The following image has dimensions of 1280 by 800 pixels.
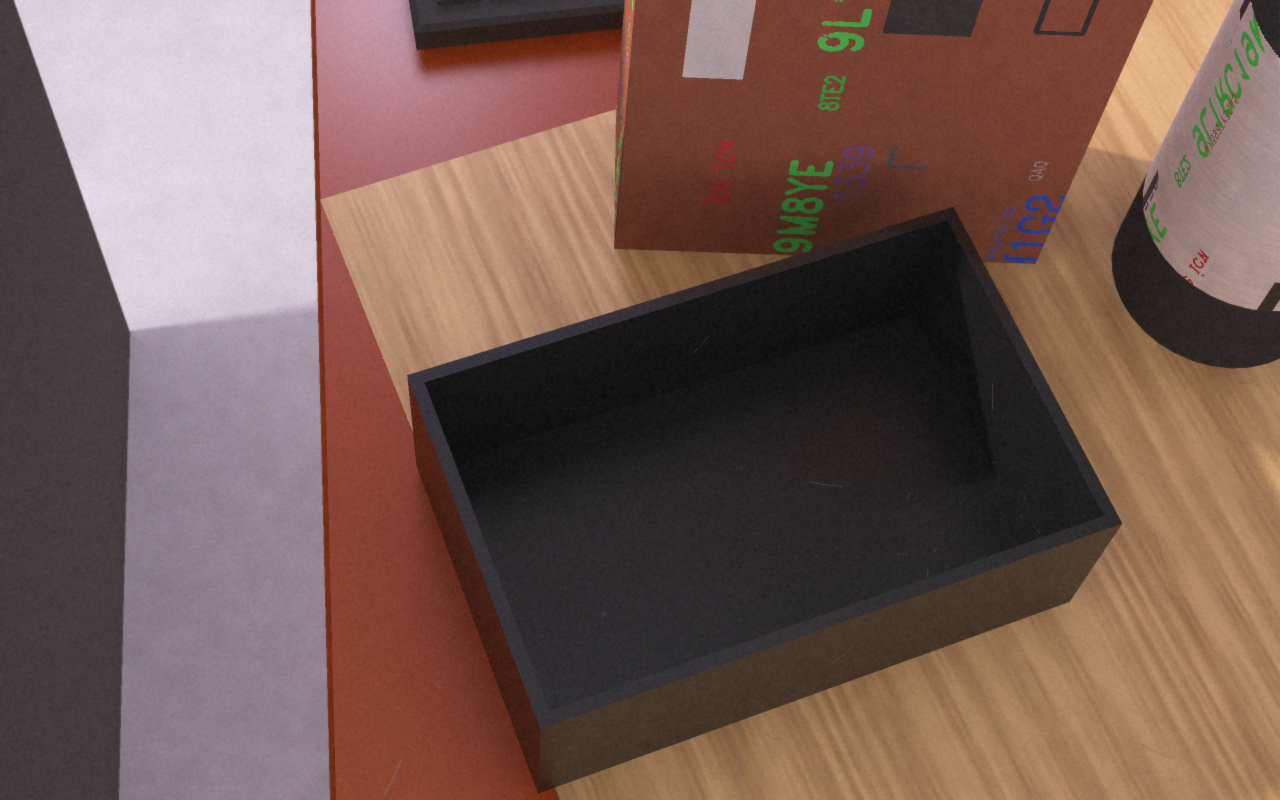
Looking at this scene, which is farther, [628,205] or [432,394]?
[628,205]

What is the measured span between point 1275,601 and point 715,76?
0.251 meters

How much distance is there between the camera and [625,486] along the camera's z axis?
65.4cm

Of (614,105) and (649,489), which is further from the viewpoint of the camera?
(614,105)

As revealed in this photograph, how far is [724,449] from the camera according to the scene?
66.2 cm

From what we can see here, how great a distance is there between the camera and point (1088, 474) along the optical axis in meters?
0.598

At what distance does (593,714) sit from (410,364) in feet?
0.543

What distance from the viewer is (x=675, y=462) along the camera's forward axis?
25.93 inches

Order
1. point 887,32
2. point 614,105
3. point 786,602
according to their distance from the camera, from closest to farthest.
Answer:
point 887,32 < point 786,602 < point 614,105

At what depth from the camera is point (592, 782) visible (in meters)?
0.611

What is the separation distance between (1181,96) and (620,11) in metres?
0.212

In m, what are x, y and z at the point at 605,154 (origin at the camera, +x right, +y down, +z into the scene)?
(-0.012, -0.088, 0.717)

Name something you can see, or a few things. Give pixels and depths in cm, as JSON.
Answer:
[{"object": "bin", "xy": [752, 492], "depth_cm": 65.5}]

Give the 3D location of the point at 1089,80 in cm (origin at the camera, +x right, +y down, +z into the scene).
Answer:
(13.7, -9.8, 60.9)

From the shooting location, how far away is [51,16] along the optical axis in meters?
1.821

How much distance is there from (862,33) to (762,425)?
0.468 ft

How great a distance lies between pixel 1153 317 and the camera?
2.251ft

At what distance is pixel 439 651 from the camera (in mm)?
628
